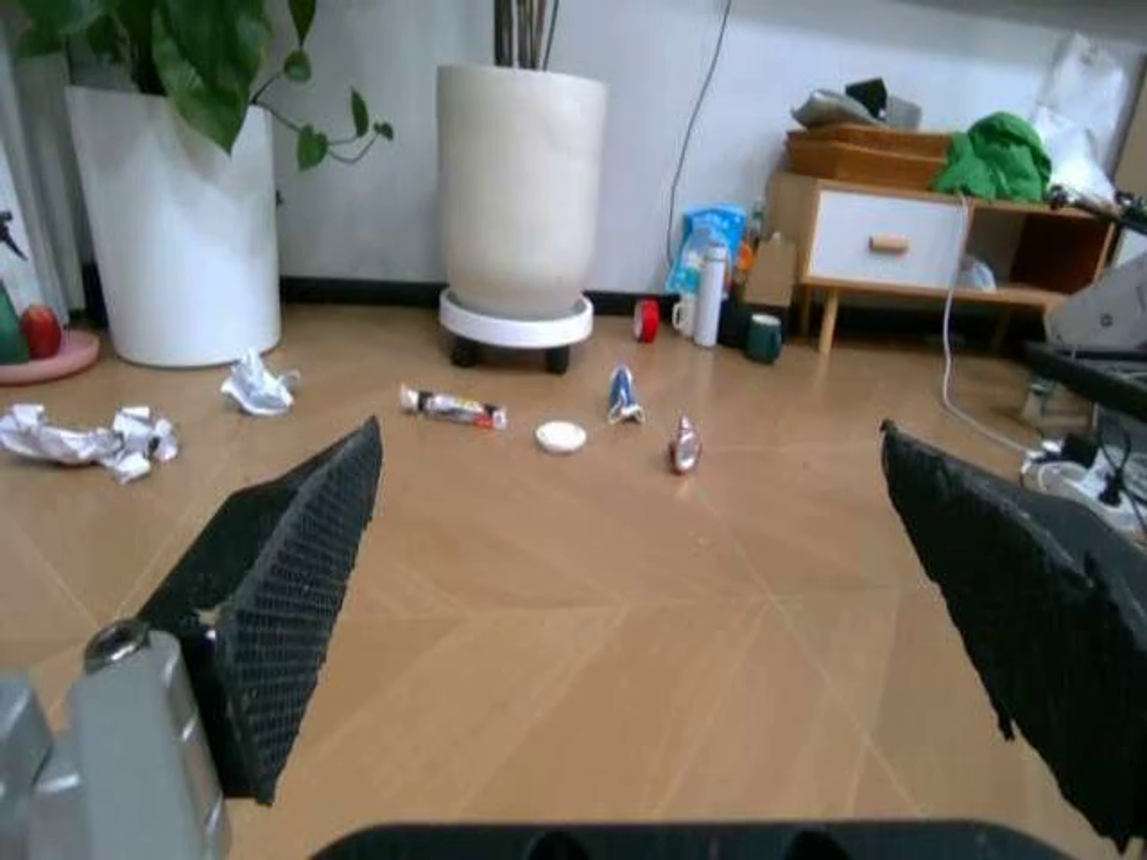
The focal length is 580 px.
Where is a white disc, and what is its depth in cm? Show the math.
Location: (560, 438)
Endpoints: (536, 437), (585, 437)
Apparent span = 585 - 536 = 49 px
Actual span ≈ 8.9 cm
Depth = focal length · actual span / apparent span = 580 · 8.9 / 49 = 105.3 cm
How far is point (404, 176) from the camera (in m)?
1.652
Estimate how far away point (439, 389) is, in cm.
123.9
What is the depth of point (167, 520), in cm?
78.4
